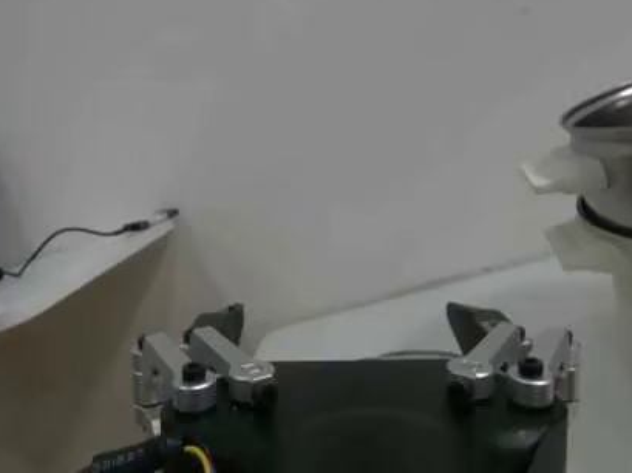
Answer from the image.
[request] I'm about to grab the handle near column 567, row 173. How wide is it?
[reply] Around 5.6 centimeters, I'd say.
